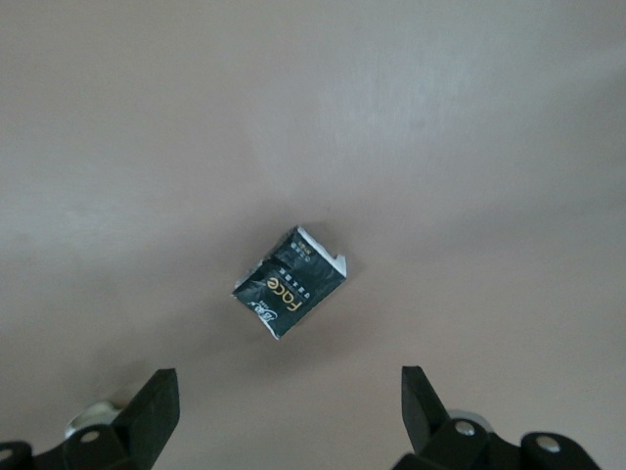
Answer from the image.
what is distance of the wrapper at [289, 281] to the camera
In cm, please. About 28.2 cm from the camera.
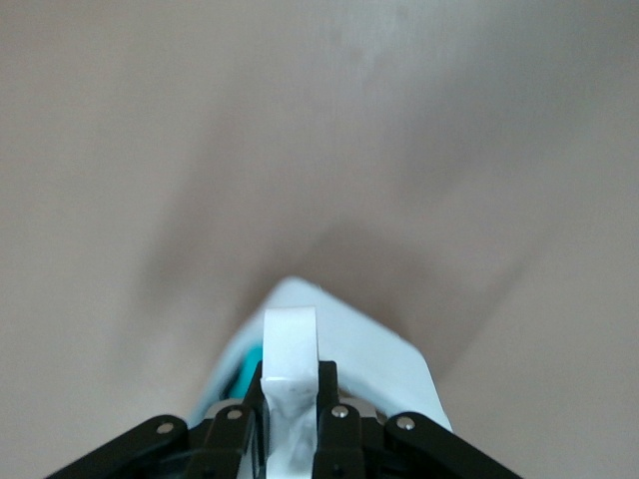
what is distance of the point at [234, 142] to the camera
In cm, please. About 30.3 cm from the camera.
